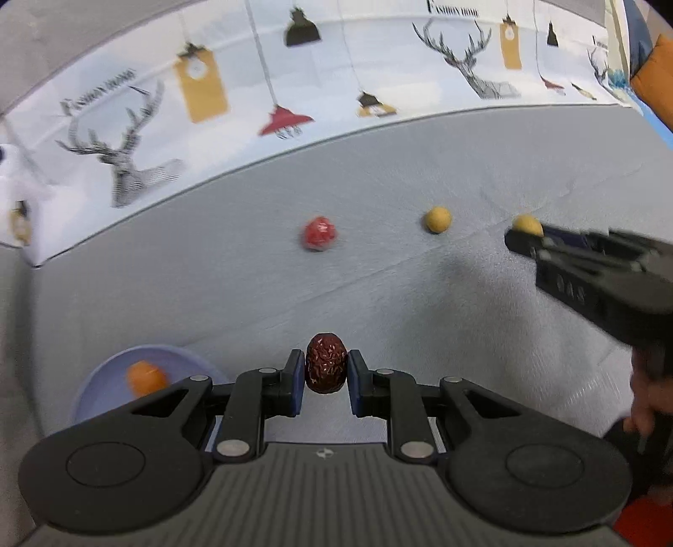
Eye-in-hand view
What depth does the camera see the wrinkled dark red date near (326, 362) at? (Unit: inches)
Its depth is about 5.2 in.

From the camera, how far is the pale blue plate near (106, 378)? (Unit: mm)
223 mm or so.

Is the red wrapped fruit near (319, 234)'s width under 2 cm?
no

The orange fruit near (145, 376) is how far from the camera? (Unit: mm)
Roughly 216 mm.

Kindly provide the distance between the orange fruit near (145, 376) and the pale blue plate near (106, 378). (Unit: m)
Estimated: 0.055 m.

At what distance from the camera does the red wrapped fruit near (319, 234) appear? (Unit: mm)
It's 281 mm away.

